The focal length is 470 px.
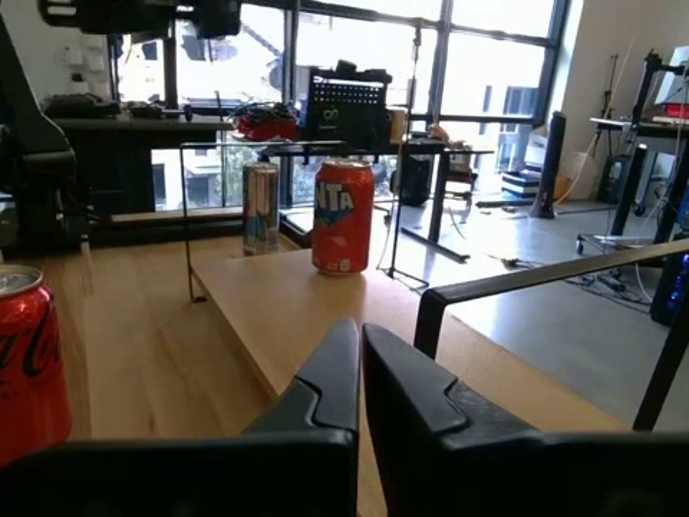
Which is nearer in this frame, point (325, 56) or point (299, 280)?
point (299, 280)

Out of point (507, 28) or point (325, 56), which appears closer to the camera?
point (325, 56)

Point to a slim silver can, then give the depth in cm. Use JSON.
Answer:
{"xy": [261, 208], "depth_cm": 67.0}

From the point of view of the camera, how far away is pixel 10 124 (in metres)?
0.59

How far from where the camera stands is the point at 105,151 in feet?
3.45

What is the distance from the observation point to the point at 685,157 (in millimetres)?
3181

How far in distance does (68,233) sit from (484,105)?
491.1cm

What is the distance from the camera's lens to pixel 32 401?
28.4cm

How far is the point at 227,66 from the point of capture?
368.4 cm

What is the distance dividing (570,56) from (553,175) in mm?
1228

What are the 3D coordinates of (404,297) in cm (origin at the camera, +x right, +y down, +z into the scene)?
(6.3, 4.2, 50.0)

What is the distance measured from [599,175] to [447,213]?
2.21 metres

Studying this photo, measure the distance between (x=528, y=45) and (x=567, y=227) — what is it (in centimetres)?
196.1

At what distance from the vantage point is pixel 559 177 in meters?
5.42

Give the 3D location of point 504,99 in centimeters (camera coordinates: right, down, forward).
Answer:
(169.7, -168.8, 502.9)

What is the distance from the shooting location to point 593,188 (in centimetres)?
558.5

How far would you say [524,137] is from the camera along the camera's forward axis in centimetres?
534.4
